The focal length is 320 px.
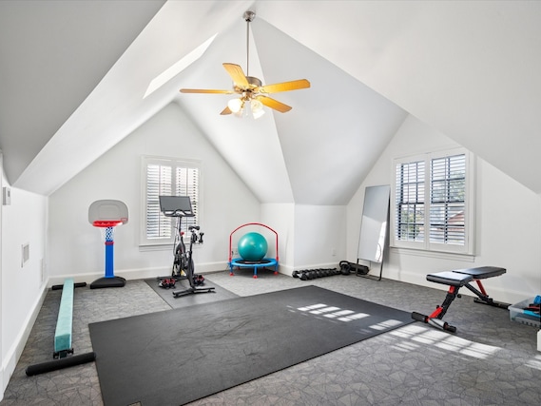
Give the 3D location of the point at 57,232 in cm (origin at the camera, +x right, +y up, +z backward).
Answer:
(-367, -51, -550)

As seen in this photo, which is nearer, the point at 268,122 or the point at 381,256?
the point at 268,122

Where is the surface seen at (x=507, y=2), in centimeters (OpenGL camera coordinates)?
(142, 120, -193)

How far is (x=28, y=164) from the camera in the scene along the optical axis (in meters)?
2.46

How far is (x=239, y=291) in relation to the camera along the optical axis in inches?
210

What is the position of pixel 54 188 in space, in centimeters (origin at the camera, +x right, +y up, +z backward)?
(-336, 22, -498)

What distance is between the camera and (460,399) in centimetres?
230

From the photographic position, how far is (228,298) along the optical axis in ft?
16.0

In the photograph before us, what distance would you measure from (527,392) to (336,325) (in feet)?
5.79

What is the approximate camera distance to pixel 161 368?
2.71m

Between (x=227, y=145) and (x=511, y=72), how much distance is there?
4976 millimetres

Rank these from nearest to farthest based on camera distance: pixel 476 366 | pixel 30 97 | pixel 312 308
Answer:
pixel 30 97
pixel 476 366
pixel 312 308

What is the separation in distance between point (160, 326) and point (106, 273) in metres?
2.50

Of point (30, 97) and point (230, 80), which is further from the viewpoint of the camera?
point (230, 80)

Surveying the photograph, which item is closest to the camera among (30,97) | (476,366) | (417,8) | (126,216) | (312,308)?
(30,97)

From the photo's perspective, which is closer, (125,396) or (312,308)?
(125,396)

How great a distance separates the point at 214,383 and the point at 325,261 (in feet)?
16.2

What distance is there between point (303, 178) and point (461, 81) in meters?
3.72

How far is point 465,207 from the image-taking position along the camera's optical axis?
204 inches

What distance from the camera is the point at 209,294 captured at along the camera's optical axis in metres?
5.10

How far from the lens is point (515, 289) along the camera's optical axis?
4594mm

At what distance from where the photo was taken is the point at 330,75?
4.56 m

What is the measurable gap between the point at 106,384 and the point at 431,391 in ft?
8.07
